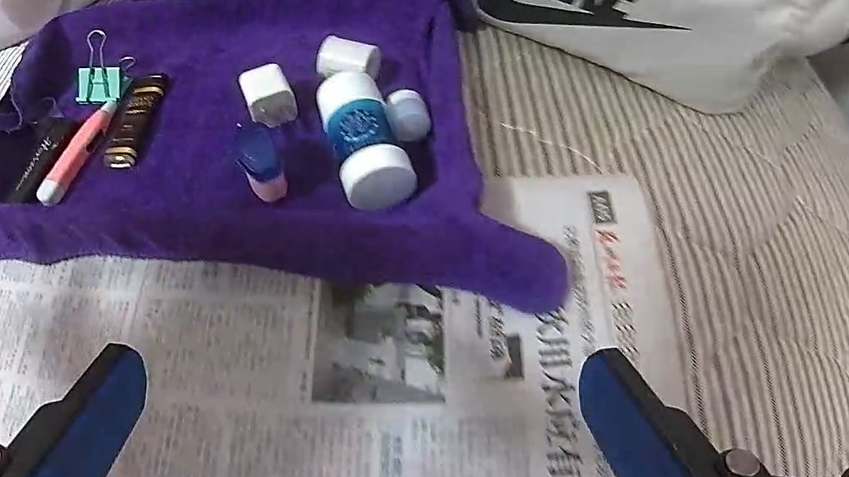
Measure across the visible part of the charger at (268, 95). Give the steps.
Real size ≈ 4.0 cm
Edges: (258, 66), (279, 126)
Apparent size = sqrt((279 - 258)^2 + (126 - 66)^2) = 64 px
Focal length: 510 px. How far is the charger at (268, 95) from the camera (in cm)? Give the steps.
Depth = focal length * real size / apparent size = 510 * 4.0 / 64 = 31.9 cm
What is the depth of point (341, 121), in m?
0.262
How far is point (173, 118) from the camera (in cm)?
32.3
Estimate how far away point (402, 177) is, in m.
0.250
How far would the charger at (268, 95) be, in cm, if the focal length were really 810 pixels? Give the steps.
Depth = focal length * real size / apparent size = 810 * 4.0 / 64 = 50.6 cm
